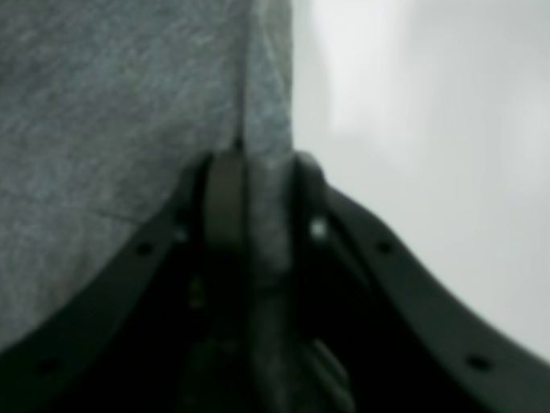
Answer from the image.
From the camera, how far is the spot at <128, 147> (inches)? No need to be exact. 5 inches
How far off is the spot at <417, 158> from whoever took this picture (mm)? 148 millimeters
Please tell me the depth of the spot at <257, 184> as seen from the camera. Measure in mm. 105 millimeters
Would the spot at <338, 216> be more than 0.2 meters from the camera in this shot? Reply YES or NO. NO
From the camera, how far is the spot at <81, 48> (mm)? 133 millimeters
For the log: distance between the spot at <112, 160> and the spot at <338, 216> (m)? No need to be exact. 0.07 meters
